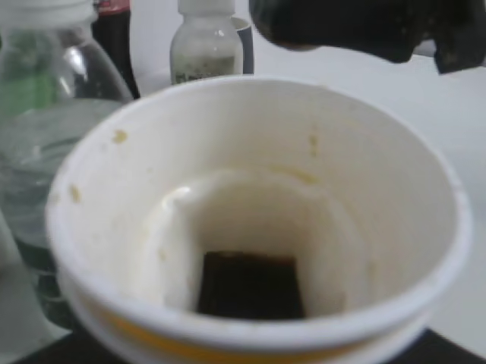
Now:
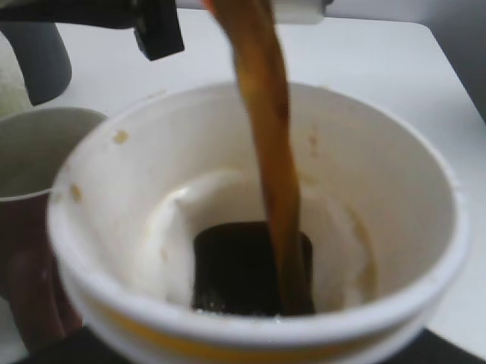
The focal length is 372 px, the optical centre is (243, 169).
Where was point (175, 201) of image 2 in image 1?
moved
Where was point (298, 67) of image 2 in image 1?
[479, 114]
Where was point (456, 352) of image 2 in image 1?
on the gripper
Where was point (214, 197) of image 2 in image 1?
moved
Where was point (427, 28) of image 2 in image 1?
out of view
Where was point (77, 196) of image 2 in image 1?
moved
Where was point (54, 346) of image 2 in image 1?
on the gripper
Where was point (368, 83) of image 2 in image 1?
out of view
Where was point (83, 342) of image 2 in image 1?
on the gripper
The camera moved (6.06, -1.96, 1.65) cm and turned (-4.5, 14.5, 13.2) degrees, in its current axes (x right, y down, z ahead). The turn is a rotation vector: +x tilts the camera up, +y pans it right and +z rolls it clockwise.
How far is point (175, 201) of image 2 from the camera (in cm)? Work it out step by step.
Same point in image 1: it moved, so can't triangulate
Depth by eye ≈ 9.4 cm
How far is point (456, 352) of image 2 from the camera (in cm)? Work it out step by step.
Same point in image 1: it moves with the camera, so can't triangulate
Depth by eye ≈ 6.4 cm
